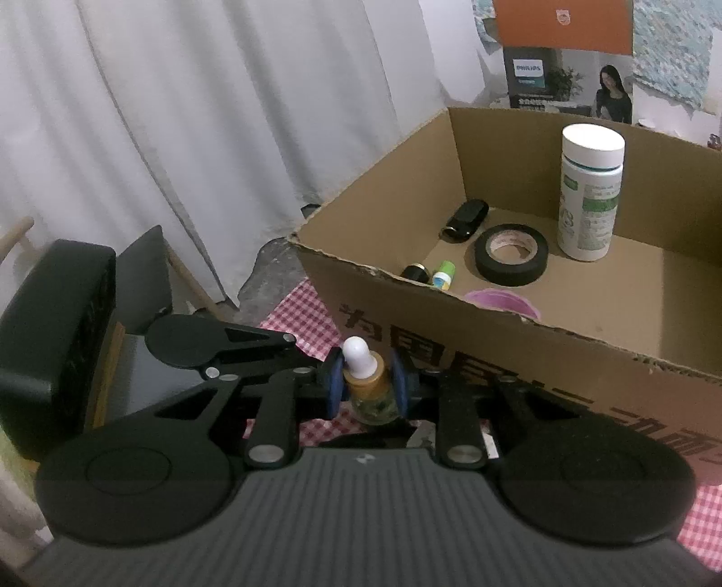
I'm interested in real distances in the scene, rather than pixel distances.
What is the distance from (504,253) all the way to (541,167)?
0.091 metres

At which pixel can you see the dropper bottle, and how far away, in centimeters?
(367, 384), 13.1 centimeters

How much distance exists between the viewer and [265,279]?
112.2 cm

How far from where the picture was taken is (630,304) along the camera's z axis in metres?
0.209

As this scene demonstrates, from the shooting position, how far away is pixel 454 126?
0.987 ft

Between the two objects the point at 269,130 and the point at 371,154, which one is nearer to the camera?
the point at 269,130

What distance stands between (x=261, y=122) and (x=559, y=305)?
110.6 centimetres

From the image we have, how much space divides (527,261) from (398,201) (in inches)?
4.62

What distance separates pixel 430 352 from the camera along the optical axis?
0.178 m

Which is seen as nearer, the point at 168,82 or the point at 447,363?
the point at 447,363

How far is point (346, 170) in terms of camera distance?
52.82 inches

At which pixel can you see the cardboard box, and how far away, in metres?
(496, 343), 0.133 metres

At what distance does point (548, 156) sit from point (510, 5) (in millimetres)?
885

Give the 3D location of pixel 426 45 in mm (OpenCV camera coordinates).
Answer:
(234, -944, 1114)

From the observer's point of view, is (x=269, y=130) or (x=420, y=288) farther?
(x=269, y=130)

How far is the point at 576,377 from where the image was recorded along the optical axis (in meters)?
0.113

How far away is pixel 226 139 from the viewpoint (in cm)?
96.9

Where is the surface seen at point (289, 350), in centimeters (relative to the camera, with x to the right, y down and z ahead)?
(-4.6, 4.2, 19.0)

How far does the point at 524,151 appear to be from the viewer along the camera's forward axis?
0.273 metres
